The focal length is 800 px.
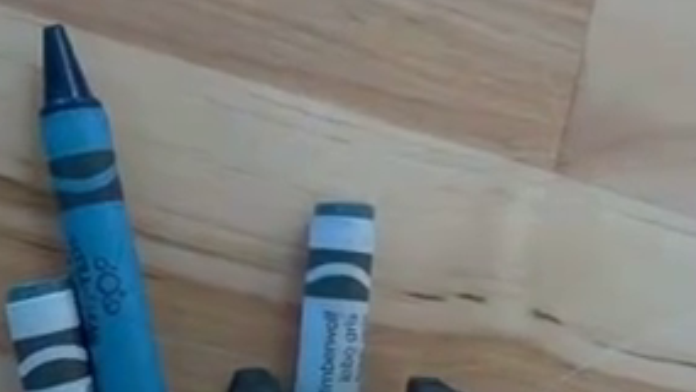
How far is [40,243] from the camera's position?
0.101m

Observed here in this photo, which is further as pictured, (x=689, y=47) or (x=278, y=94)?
(x=689, y=47)

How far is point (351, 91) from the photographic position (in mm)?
116

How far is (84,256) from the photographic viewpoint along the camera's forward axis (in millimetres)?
97

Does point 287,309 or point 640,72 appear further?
point 640,72

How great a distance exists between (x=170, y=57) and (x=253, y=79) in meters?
0.012

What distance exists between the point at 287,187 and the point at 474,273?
31 millimetres

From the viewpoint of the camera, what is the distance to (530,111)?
0.124m

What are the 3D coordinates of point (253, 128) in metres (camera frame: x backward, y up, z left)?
(-0.111, 0.009, 0.013)

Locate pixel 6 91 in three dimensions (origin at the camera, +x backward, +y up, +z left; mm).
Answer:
(-101, 14, 44)

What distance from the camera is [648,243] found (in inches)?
5.04

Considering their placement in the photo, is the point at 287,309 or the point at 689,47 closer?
the point at 287,309

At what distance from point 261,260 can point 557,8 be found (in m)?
0.060

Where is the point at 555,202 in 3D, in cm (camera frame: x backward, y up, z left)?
(-12.4, -0.1, -3.1)

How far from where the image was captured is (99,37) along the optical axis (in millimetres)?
106

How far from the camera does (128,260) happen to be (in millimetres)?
99

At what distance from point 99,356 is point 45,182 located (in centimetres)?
2.4

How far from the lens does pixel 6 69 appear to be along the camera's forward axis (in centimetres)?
10.2

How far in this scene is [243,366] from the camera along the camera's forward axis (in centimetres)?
10.7

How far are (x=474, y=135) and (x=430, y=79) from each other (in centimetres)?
1.1
